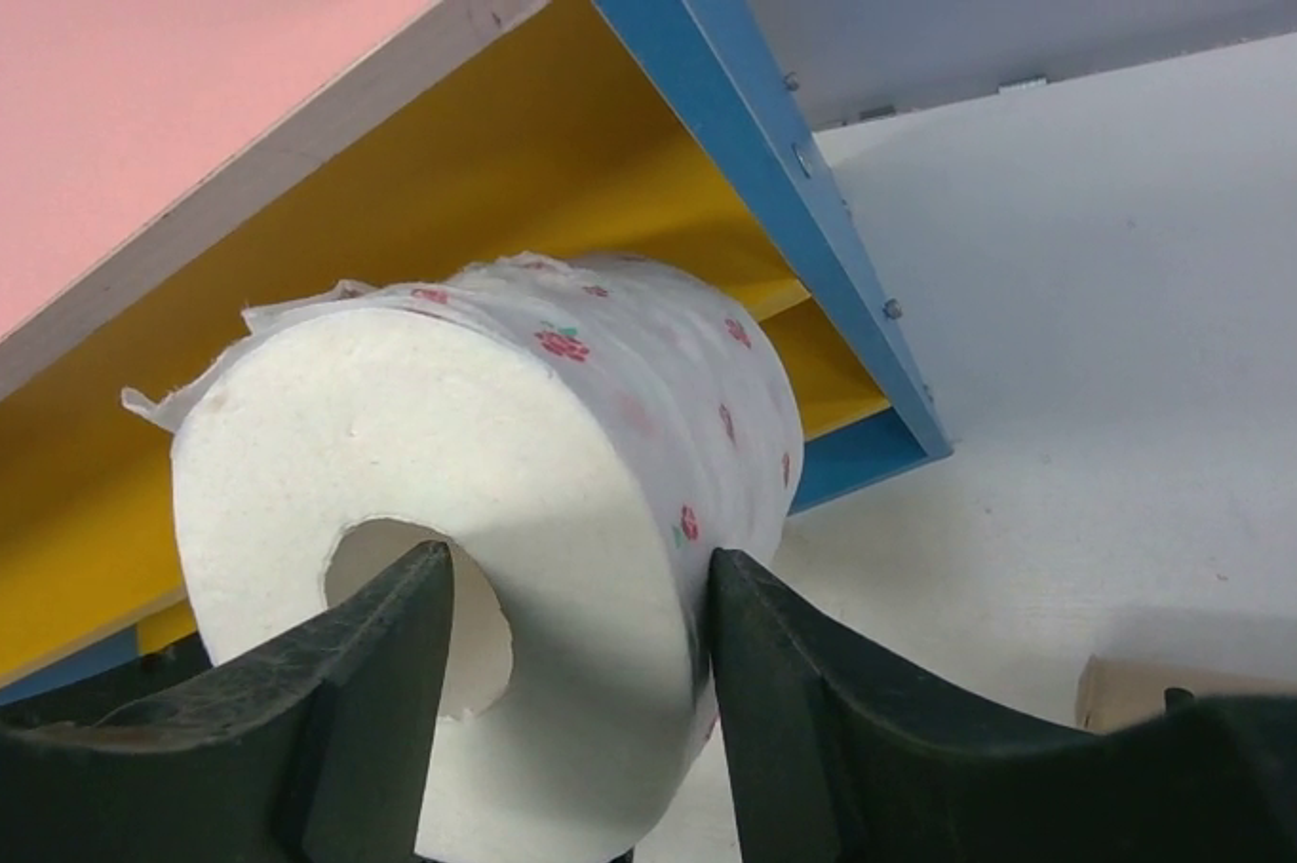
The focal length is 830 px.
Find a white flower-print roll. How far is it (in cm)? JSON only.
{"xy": [366, 438], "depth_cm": 14.0}
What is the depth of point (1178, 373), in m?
0.408
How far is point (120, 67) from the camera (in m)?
0.159
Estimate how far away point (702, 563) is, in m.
0.141
